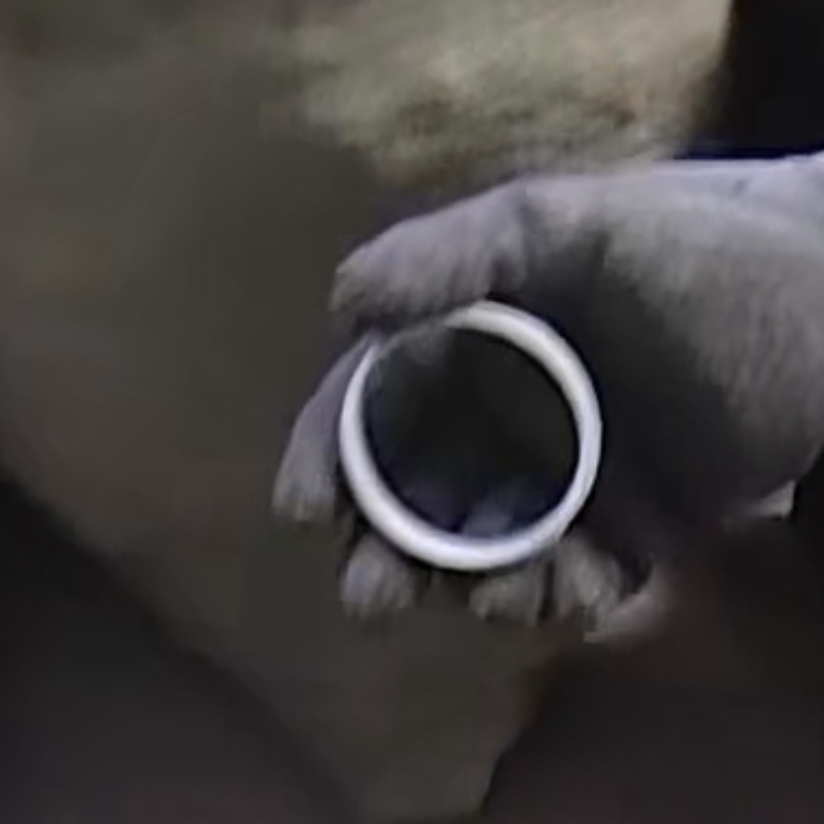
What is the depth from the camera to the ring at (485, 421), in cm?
35.8
